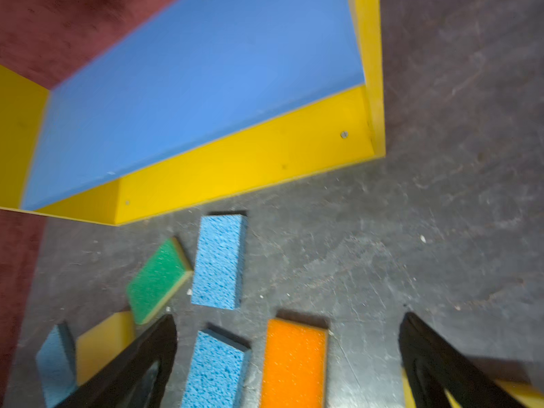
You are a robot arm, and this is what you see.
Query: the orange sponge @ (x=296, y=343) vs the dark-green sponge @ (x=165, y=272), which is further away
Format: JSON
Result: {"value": "dark-green sponge"}
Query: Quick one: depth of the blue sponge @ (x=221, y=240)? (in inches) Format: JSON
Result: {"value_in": 13.1}
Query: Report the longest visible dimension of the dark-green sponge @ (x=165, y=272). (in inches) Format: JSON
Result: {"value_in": 4.8}
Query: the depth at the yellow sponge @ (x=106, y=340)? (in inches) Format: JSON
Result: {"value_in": 14.4}
